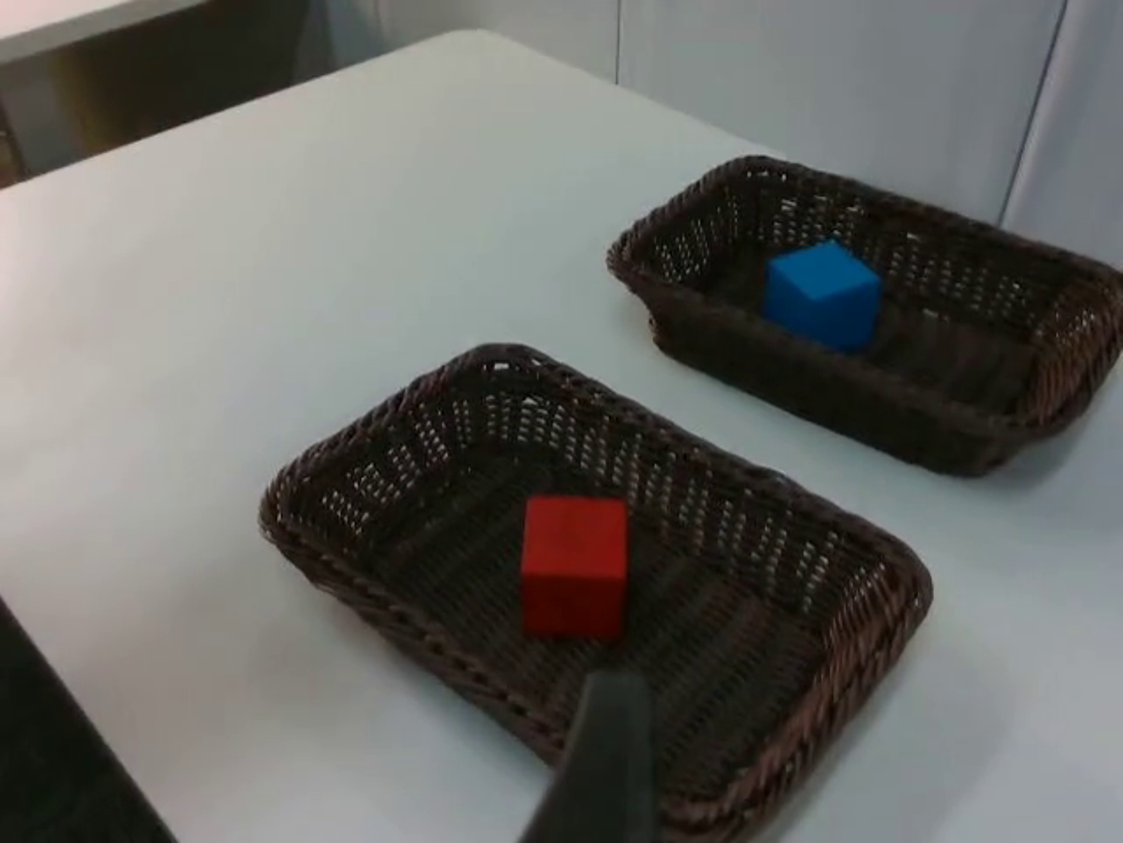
To bring the blue cube at 825,294 to the red cube at 574,540, is the motion to the right or to the left in the image?
A. right B. left
B. left
Does the red cube at 574,540 span less than 6.3 cm in width?
A. No B. Yes
B. Yes
Vertical direction only, in the image: which way is the red cube at 574,540 from the blue cube at 825,294, up or down?
A. down B. up
A. down
